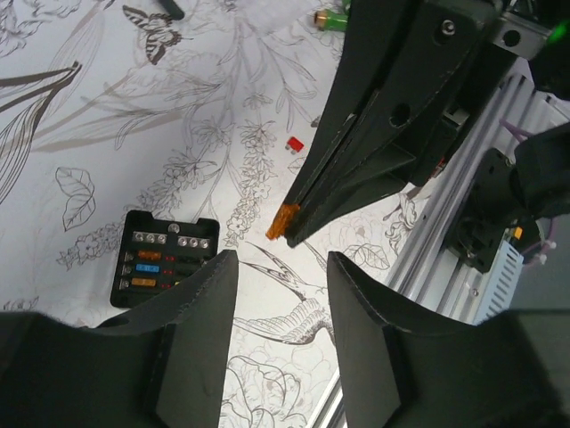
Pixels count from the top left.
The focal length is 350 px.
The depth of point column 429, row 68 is 13 cm.
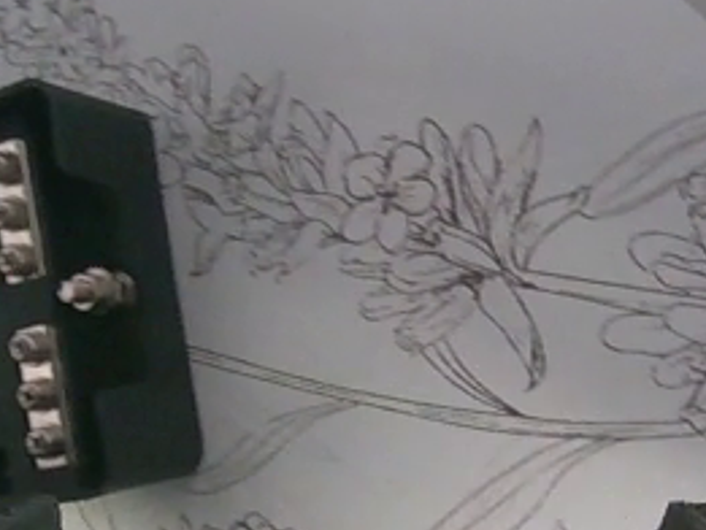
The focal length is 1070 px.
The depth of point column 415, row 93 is 22 cm.
